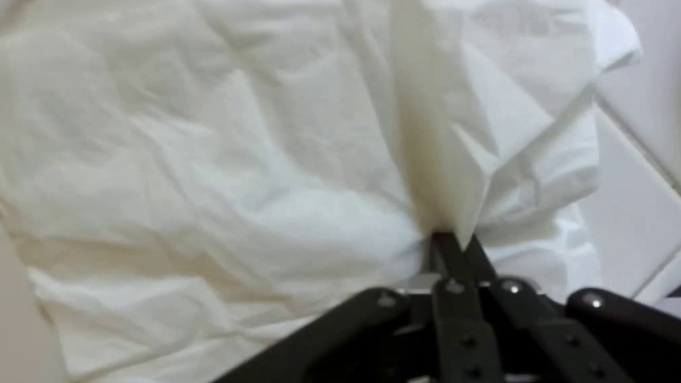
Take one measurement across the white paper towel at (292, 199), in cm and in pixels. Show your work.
True span ~ 18.2 cm
Edges: (22, 258), (595, 134)
Span in pixels = sqrt((595 - 22)**2 + (258 - 134)**2) = 586 px
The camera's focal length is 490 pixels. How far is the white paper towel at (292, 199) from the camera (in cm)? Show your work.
Depth = focal length * true span / span in pixels = 490 * 18.2 / 586 = 15.2 cm
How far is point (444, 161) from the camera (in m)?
0.151
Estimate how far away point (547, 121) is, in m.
0.148
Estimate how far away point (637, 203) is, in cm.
18.4
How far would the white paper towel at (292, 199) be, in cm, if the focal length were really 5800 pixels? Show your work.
Depth = focal length * true span / span in pixels = 5800 * 18.2 / 586 = 180.1 cm
